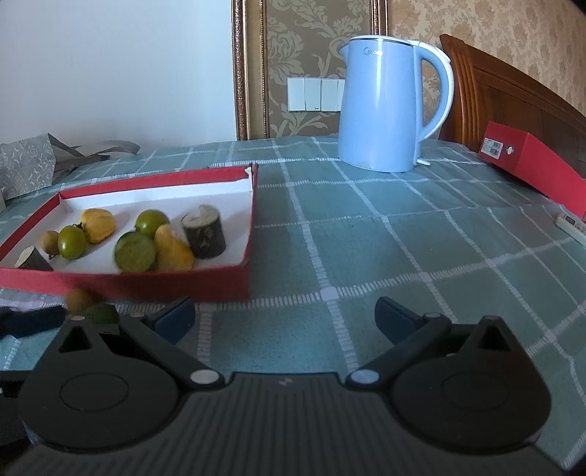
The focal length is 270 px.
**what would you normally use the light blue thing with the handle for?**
it's normally used for holding and pouring liquids like water.

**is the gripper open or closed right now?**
the gripper is open.

**is the camera less than 0.2 meters away from the teal checked cloth located at x=403, y=238
(Y/N)**
N

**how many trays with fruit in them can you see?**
there's one tray with fruit in it.

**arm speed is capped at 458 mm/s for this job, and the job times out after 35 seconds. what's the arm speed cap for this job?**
the arm speed cap is 458 mm/s.

